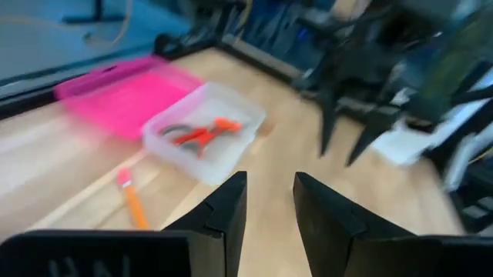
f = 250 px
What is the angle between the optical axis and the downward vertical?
55°
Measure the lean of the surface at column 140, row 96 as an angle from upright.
90°
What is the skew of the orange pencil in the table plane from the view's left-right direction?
57°
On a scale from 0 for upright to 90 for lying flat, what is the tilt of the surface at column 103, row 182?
90°
